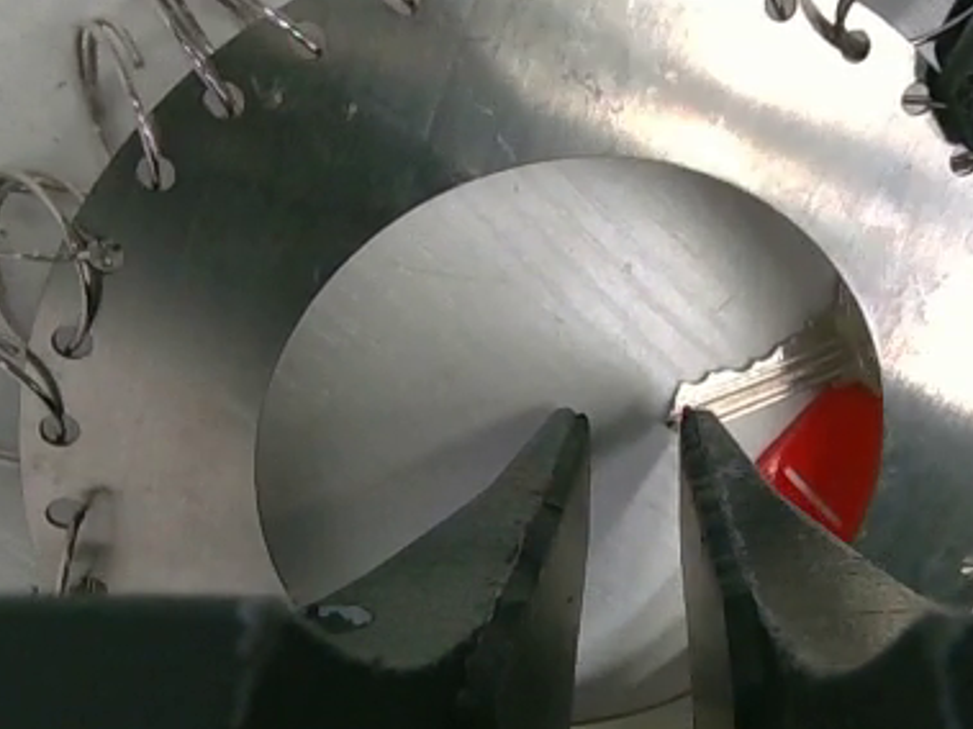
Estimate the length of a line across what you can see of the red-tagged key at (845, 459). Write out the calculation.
Actual span ≈ 1.6 cm
Edge pixels: (801, 417), (873, 486)
Span in pixels = √((873 - 801)² + (486 - 417)²) = 100 px
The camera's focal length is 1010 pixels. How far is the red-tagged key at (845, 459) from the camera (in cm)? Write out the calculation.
Depth = focal length · actual span / span in pixels = 1010 · 1.6 / 100 = 16.2 cm
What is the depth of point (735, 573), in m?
0.085
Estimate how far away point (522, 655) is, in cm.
6.2
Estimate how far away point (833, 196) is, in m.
0.141
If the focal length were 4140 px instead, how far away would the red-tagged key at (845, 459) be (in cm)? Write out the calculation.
Depth = focal length · actual span / span in pixels = 4140 · 1.6 / 100 = 66.2 cm
